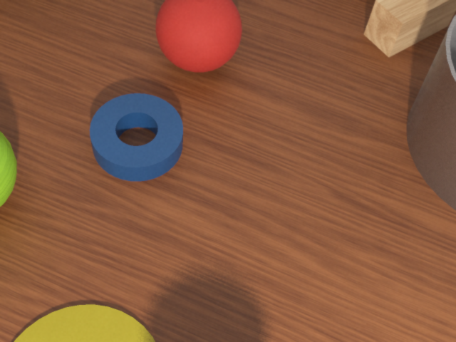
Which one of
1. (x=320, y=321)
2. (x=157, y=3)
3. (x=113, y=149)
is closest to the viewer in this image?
(x=320, y=321)

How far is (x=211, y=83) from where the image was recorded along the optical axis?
0.52 metres

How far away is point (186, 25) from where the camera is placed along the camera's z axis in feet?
1.56

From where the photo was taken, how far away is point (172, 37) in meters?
0.48

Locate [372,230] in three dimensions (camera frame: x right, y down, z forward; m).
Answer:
(0.107, 0.044, 0.453)

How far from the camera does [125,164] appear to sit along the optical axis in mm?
446

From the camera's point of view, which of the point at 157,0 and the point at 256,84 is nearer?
the point at 256,84

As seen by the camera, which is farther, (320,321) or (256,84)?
(256,84)

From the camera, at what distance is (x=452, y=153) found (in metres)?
0.44

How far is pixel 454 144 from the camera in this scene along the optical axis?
0.43m

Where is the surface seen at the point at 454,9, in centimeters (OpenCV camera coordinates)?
(20.8, -14.8, 56.2)

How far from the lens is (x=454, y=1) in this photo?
549mm

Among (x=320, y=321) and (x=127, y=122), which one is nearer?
(x=320, y=321)

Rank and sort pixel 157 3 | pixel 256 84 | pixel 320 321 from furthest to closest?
pixel 157 3 → pixel 256 84 → pixel 320 321

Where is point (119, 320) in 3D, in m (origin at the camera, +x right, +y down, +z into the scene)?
(-0.071, 0.097, 0.397)

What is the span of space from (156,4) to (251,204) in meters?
0.23

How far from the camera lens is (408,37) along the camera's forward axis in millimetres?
546

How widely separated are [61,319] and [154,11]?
29.7cm

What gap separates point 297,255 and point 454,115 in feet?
0.48

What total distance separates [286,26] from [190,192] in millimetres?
201

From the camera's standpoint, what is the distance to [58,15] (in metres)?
0.55

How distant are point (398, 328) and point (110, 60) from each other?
317 mm

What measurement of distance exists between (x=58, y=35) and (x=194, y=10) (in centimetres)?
13.8
